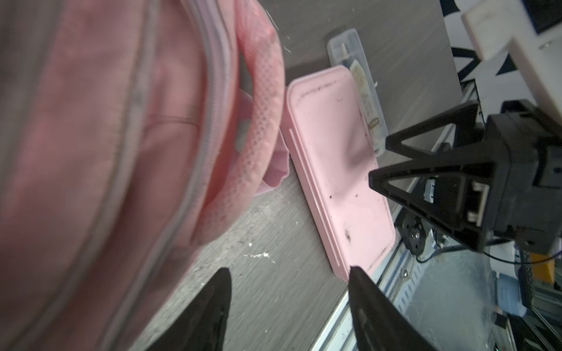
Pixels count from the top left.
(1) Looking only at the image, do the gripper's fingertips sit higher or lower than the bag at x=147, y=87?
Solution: lower
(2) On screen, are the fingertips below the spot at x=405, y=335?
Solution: no
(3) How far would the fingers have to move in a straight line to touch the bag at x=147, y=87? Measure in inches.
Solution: 4.2 in
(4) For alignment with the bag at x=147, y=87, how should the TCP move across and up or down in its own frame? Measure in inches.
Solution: 2.4 in to the left, then 3.1 in up
